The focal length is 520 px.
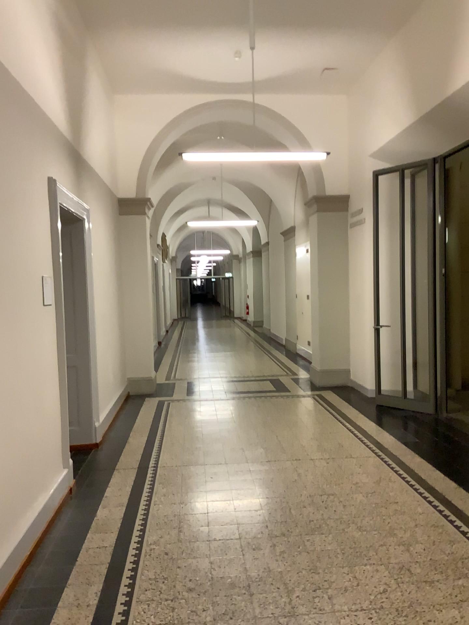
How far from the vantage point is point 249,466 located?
455 cm

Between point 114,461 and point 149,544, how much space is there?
1628 millimetres

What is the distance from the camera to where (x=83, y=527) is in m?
3.46

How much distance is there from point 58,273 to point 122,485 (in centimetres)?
177

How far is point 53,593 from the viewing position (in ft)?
9.02

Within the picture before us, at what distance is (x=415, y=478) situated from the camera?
4.18 metres

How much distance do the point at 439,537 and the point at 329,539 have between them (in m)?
0.69

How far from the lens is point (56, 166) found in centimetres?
412

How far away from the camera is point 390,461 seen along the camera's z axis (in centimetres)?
455

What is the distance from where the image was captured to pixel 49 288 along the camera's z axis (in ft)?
11.9

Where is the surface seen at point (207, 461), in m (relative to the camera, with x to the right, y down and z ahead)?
(-0.23, 1.42, 4.69)

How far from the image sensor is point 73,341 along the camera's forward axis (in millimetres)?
4656

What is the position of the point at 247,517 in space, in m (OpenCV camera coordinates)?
(0.09, 1.47, 3.57)

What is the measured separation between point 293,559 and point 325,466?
1520 mm

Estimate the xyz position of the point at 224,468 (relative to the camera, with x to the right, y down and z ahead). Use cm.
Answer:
(-8, 142, 450)

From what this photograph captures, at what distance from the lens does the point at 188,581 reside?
2.84 metres
